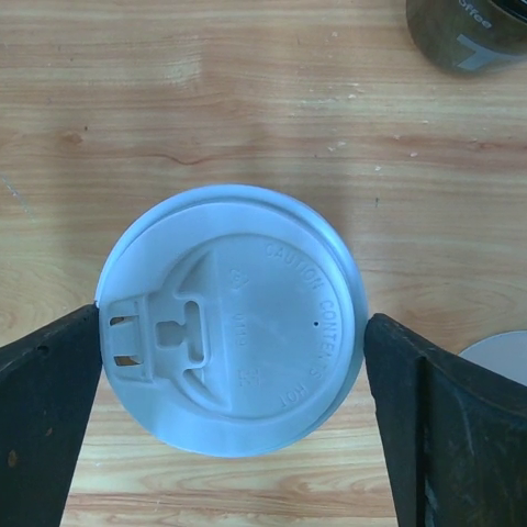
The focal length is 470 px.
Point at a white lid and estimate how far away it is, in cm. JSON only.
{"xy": [232, 299], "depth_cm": 14.4}
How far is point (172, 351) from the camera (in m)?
0.144
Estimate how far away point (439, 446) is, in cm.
8.8
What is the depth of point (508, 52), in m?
0.173
